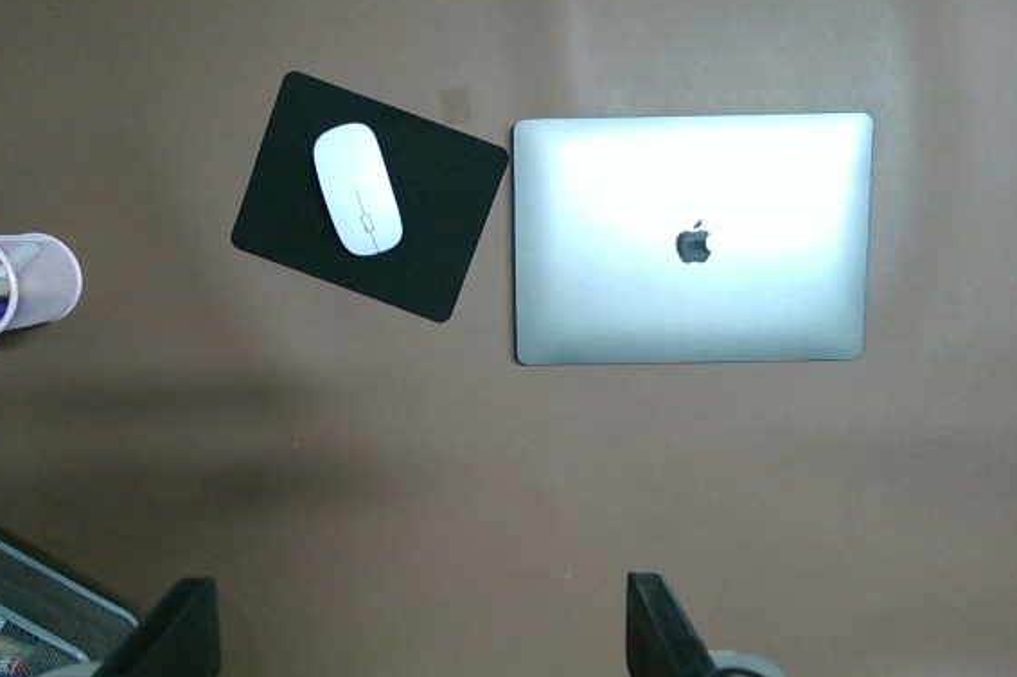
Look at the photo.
[request] Picture the camera frozen in place: which way must the silver-grey laptop move to reach the horizontal centre of the image?
[reply] Left
[request] Fingers open to 40 centimetres. Is the silver-grey laptop too wide for them? (yes/no)
[reply] No
